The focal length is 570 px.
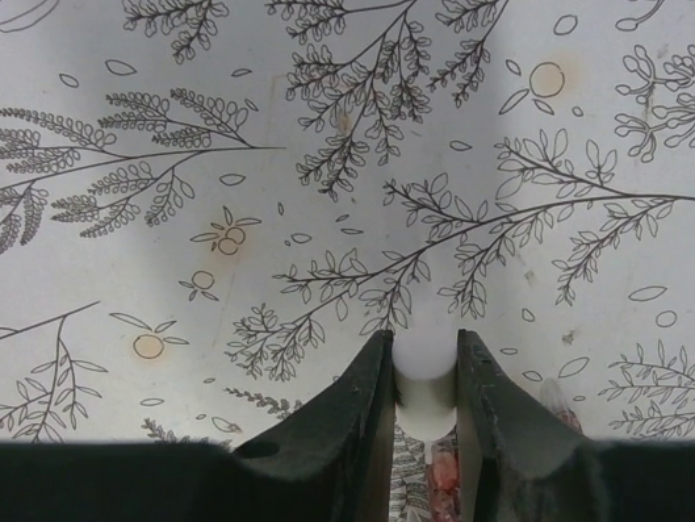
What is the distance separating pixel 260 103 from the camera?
14.9 centimetres

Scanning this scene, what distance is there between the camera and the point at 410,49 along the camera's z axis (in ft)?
0.466

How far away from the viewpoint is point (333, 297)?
16.6 centimetres

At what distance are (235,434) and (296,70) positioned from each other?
11.1 centimetres

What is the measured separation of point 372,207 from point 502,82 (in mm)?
47

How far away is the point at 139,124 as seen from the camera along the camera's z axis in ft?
0.503

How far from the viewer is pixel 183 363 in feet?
0.576

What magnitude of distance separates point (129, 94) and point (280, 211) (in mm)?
46

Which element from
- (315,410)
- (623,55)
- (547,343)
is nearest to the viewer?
(315,410)

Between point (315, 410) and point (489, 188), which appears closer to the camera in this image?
point (315, 410)

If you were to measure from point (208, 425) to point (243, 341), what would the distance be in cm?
3.2

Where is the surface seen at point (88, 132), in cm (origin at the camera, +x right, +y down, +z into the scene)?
(-6.5, -3.3, 15.5)

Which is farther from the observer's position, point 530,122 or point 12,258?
point 12,258

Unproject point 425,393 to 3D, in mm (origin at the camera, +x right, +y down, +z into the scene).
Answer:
(17, 29, 124)

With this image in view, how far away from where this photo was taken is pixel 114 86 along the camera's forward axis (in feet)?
0.494

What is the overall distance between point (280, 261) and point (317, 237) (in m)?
0.013

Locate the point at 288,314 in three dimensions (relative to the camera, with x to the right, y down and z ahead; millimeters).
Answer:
(-16, 16, 168)

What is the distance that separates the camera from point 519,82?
0.467 ft

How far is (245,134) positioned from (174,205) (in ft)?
0.091

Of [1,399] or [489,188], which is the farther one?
[1,399]

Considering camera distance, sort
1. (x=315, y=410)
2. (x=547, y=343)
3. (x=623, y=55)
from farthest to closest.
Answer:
(x=547, y=343) > (x=623, y=55) > (x=315, y=410)

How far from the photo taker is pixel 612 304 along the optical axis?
16.0cm

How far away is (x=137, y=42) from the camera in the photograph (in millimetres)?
147
